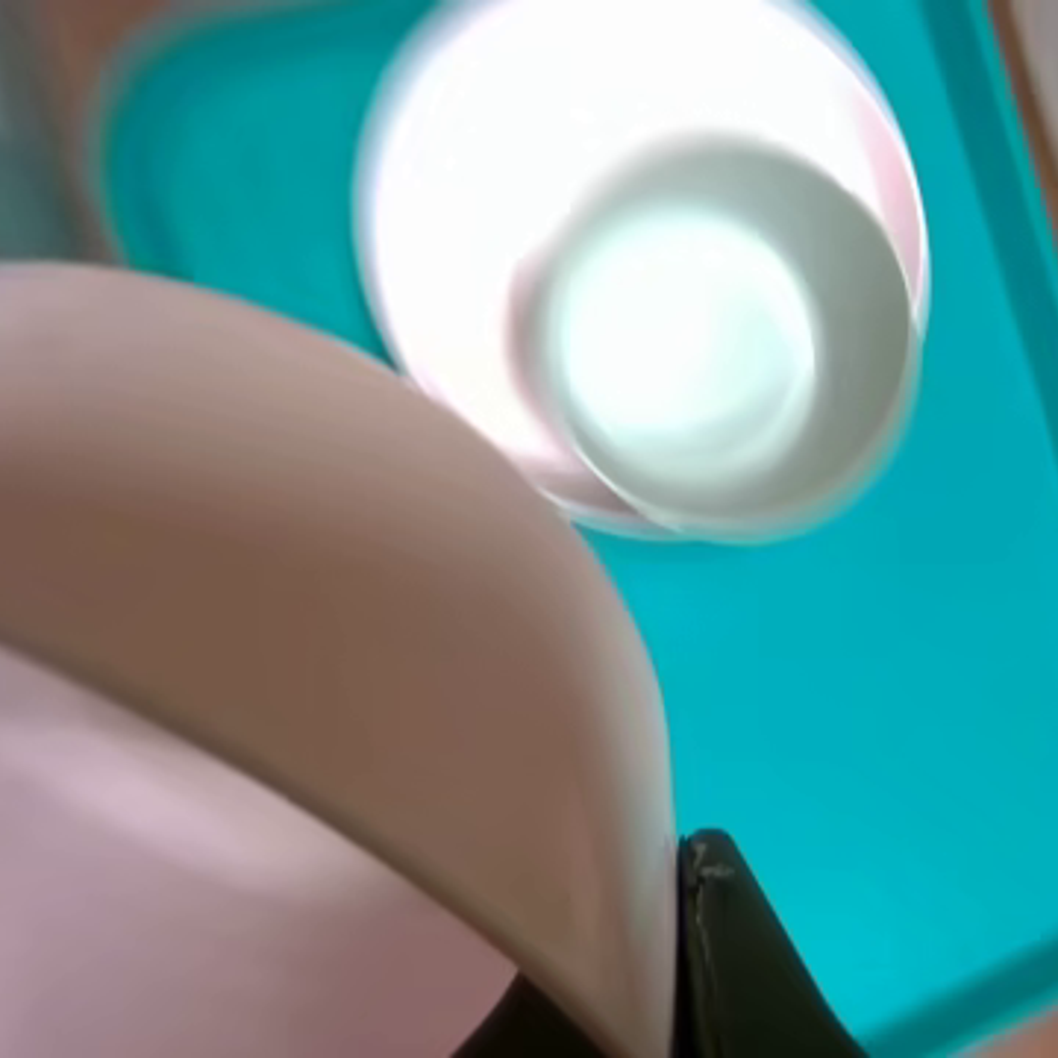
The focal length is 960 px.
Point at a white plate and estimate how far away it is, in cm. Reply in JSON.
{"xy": [542, 86], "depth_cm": 31.1}
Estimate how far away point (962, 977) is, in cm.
36.4
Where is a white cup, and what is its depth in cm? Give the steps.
Position in the image: (718, 321)
Opposite edges: (589, 200), (868, 479)
Size in the image = √((868 − 589)² + (479 − 200)²) = 395 px
Physical size ≈ 13.1 cm
Depth = focal length × physical size ÷ size in the image = 960 × 13.1 ÷ 395 = 31.8 cm
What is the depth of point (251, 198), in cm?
29.9
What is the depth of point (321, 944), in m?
0.120
